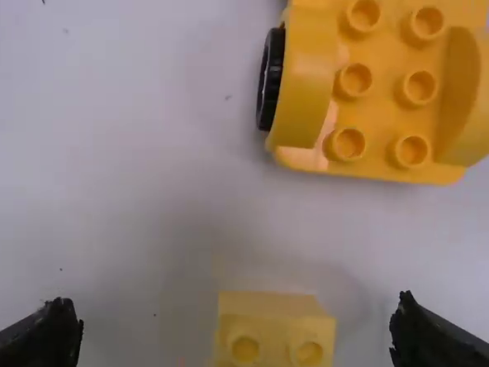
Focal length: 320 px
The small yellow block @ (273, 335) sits 0.015m from the gripper's fingertips.
